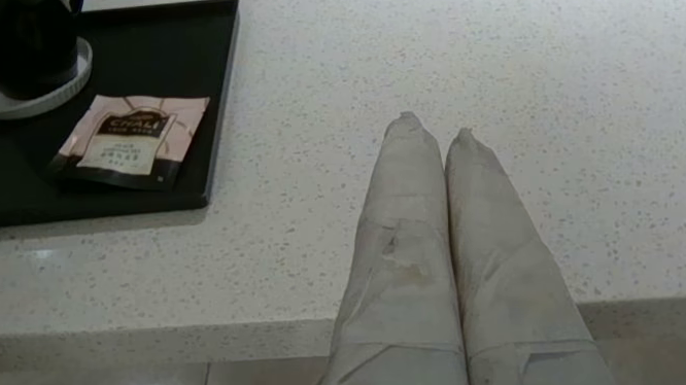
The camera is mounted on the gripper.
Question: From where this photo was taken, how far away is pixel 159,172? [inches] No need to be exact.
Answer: Its depth is about 18 in.

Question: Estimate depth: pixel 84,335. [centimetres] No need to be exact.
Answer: 38 cm or so.

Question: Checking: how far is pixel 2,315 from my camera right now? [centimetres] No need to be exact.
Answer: Close to 39 cm.

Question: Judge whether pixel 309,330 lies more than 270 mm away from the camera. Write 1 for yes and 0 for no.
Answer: 1

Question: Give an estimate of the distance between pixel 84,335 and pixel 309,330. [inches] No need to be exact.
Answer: Roughly 5 in.

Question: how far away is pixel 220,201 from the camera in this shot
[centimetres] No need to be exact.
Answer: 44 cm, roughly.

